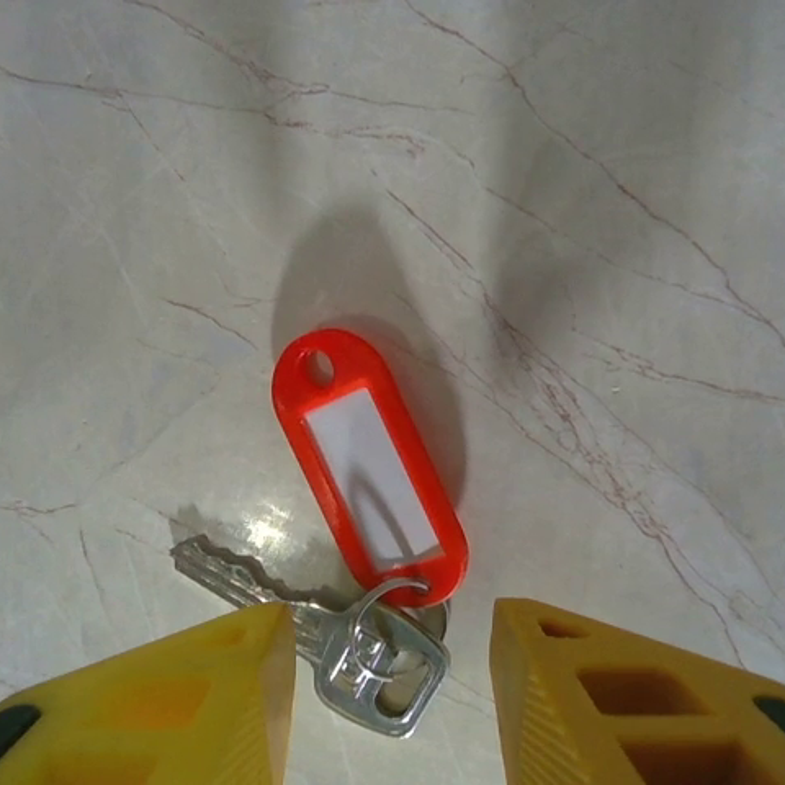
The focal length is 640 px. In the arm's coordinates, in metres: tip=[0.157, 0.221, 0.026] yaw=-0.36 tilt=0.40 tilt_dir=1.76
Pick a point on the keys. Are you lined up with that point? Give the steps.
Keys: at (363, 646)
Where the gripper would land: (409, 592)
Error right in the image ≈ -0.008 m
Error up in the image ≈ -0.012 m
Image right, in the arm's axes = (cos(yaw), sin(yaw)) = (cos(-0.36), sin(-0.36)) = (0.936, -0.352)
Image up, in the arm's axes = (-sin(yaw), cos(yaw)) = (0.352, 0.936)
Move = error right * image right + error up * image up = -0.008 * (0.936, -0.352) + (-0.012) * (0.352, 0.936) = (-0.012, -0.008) m
Goal = tip + move = (0.157, 0.221) + (-0.012, -0.008) = (0.145, 0.213) m
Length of the move = sqrt((-0.012)^2 + (-0.008)^2) = 0.014 m
Lined up (within 0.02 m)? 0.014 < 0.02, so yes
